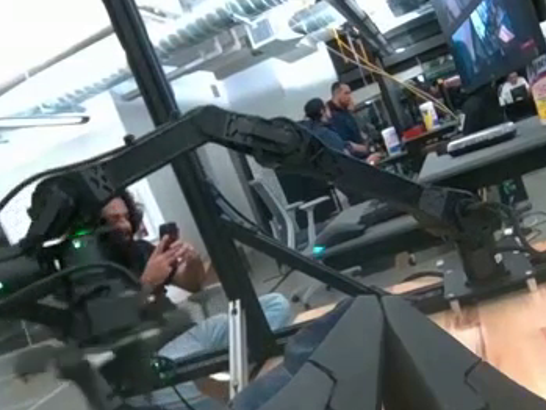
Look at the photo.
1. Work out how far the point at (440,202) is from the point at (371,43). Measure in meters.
4.349
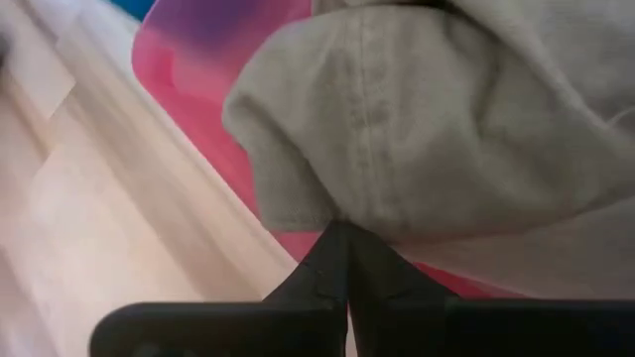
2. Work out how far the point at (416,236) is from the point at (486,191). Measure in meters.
0.027
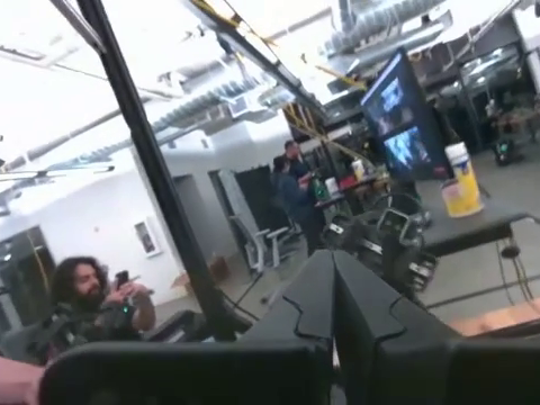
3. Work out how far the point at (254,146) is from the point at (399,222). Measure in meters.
4.364
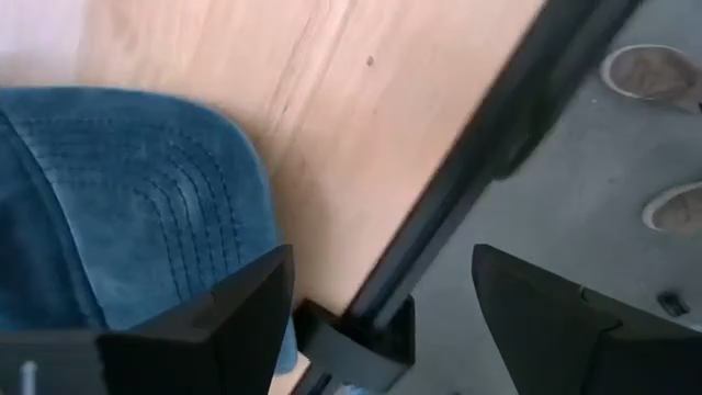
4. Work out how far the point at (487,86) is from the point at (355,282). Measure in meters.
0.100
